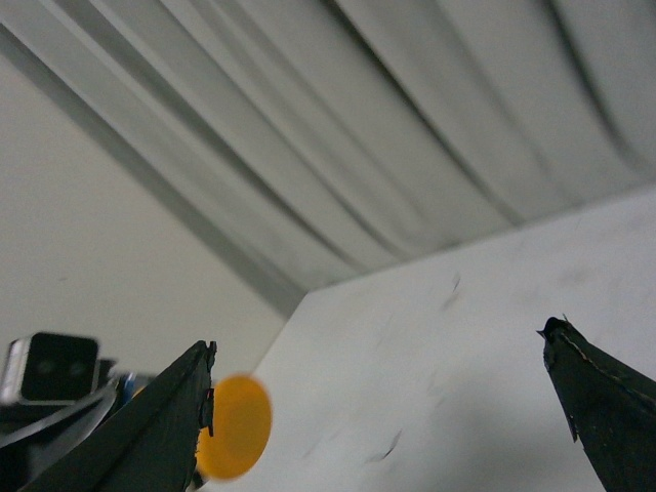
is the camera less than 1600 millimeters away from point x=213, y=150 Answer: Yes.
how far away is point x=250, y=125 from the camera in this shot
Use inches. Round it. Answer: Approx. 26 inches.
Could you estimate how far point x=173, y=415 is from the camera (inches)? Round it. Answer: Approx. 3 inches.
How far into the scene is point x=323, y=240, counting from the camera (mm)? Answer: Approx. 795 millimeters.
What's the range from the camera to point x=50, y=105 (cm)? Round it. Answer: Approx. 78 centimeters.
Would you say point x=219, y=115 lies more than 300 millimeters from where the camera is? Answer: Yes.
